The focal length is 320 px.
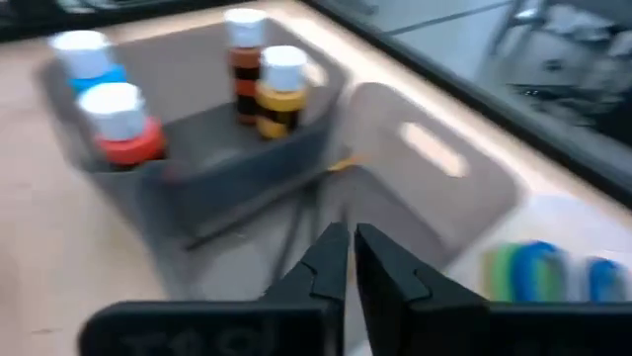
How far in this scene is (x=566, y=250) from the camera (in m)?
0.271

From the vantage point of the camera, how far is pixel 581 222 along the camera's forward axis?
0.294 metres

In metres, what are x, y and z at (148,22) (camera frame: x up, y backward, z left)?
(0.222, -0.443, 0.243)

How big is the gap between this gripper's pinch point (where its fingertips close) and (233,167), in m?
0.134

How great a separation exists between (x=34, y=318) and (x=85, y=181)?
109mm

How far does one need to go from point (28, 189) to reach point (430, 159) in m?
0.316

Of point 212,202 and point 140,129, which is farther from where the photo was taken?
point 212,202

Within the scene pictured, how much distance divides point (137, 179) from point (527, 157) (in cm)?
36.8

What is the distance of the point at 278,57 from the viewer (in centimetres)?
22.3

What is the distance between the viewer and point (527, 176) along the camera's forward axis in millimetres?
326

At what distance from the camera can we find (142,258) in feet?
0.738

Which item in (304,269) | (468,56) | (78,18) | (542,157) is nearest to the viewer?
(304,269)

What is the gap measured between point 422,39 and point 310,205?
227.4 centimetres

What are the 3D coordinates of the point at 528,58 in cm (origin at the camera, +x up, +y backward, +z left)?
(82.2, -214.0, -141.2)

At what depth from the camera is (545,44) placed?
7.463 ft

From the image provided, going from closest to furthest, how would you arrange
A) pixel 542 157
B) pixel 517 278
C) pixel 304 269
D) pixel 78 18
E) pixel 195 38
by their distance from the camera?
1. pixel 304 269
2. pixel 517 278
3. pixel 195 38
4. pixel 542 157
5. pixel 78 18

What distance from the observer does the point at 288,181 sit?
274 millimetres

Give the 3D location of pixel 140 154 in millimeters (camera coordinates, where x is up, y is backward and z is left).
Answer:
(15, -190, 108)

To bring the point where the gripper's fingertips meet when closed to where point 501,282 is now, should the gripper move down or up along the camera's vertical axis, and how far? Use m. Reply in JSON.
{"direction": "down", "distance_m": 0.036}

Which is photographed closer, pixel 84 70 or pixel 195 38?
pixel 84 70

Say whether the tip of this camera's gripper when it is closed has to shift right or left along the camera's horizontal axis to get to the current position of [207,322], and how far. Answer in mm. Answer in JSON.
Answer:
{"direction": "left", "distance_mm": 23}

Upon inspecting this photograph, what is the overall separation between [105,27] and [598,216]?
2.024 feet

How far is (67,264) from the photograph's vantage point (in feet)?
0.708

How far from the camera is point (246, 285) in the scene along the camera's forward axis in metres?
0.221

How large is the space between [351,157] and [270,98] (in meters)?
0.107

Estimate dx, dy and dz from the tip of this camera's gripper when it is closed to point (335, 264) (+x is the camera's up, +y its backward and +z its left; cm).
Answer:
(-0.1, 3.6, 0.7)

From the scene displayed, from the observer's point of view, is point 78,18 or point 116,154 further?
point 78,18
